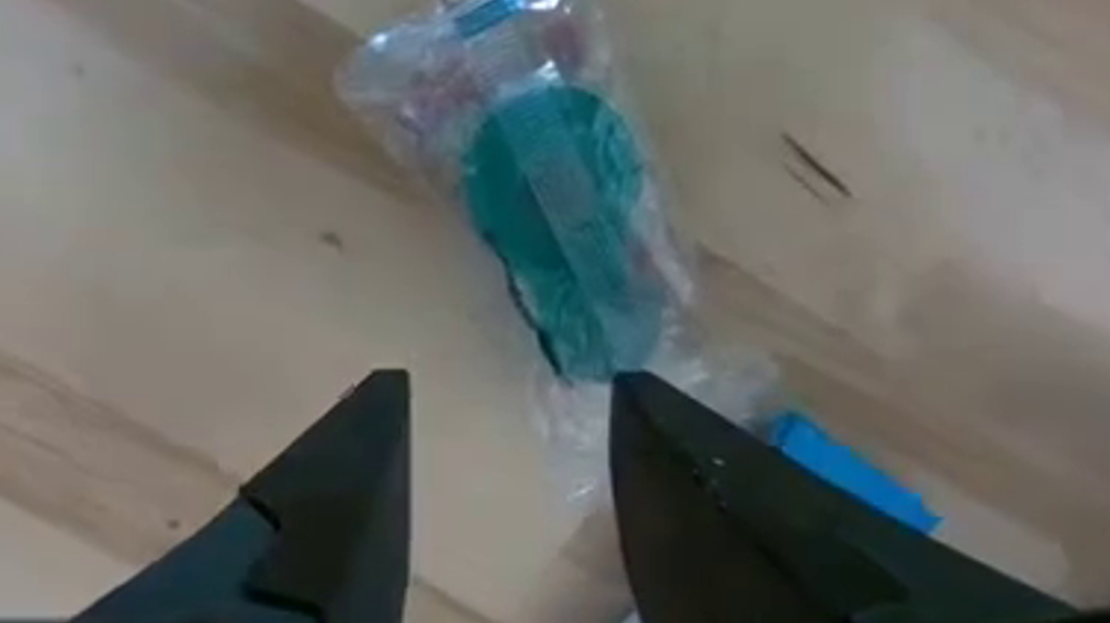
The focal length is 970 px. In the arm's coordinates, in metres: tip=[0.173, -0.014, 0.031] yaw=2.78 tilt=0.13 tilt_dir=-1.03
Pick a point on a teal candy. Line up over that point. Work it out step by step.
Teal candy: pixel (550, 163)
Going straight down, the gripper lands at: (539, 331)
Gap right in the picture: about 0.001 m
Gap up in the picture: about 0.024 m
Picture right, in the arm's axes = (cos(yaw), sin(yaw)) = (cos(2.78), sin(2.78)) = (-0.935, 0.354)
Picture up, in the arm's axes = (-sin(yaw), cos(yaw)) = (-0.354, -0.935)
Move = gap right * picture right + gap up * picture up = 0.001 * (-0.935, 0.354) + 0.024 * (-0.354, -0.935) = (-0.009, -0.022) m
Goal = tip + move = (0.173, -0.014) + (-0.009, -0.022) = (0.164, -0.036) m
Distance to move = sqrt((-0.009)^2 + (-0.022)^2) = 0.024 m
Lined up before the move (within 0.02 m)? 0.024 >= 0.02, so no
